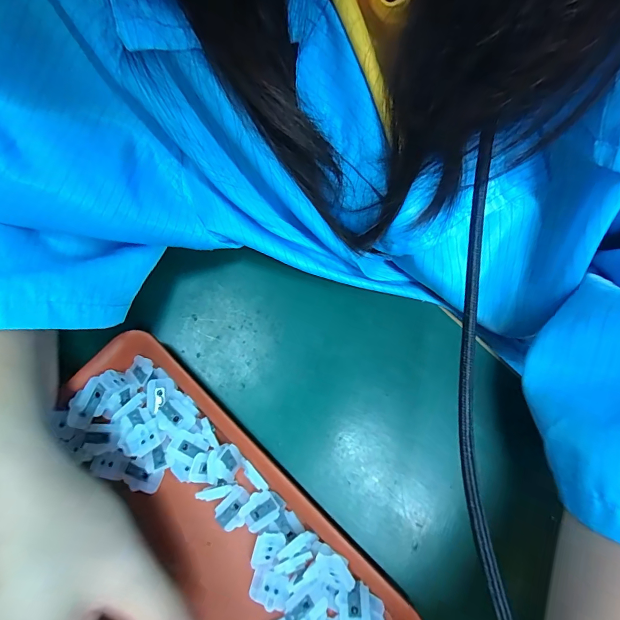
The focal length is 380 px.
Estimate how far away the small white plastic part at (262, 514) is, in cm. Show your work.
Edges: (245, 522), (275, 499)
Physical span ≈ 2.1 cm
Apparent span = √((275 - 245)² + (522 - 499)²) = 38 px
Depth = focal length × physical span / apparent span = 380 × 2.1 / 38 = 21.0 cm
